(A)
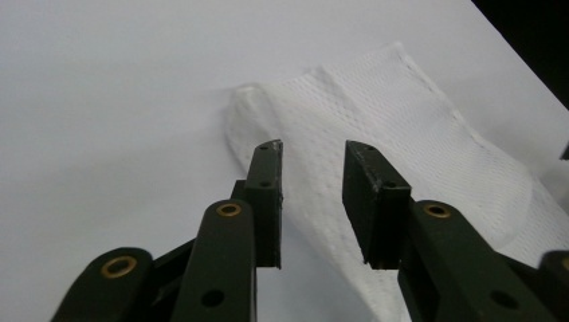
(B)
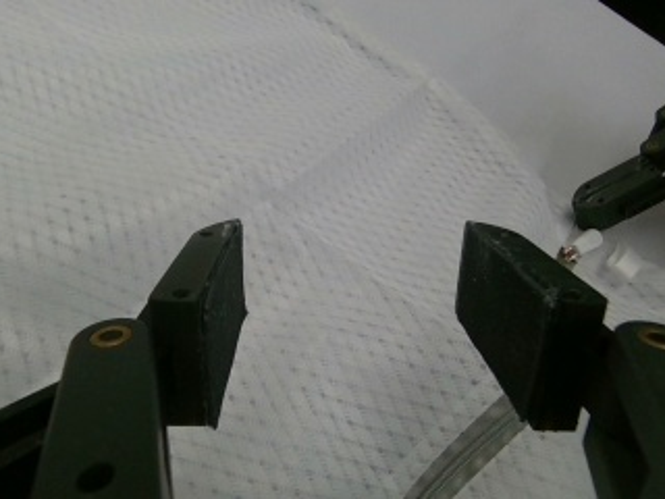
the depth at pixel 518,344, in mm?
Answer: 84 millimetres
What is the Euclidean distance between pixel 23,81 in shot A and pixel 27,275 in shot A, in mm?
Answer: 106 millimetres
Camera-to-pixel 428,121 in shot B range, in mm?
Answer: 265 millimetres
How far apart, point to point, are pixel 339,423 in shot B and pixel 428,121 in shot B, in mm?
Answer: 178 millimetres
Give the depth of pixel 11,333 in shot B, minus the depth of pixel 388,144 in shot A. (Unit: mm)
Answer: -107 millimetres
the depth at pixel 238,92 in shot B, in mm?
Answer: 226 millimetres
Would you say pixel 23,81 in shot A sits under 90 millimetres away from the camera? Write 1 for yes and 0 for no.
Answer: 0
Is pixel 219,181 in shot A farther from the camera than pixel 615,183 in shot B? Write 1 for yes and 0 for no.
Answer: 0
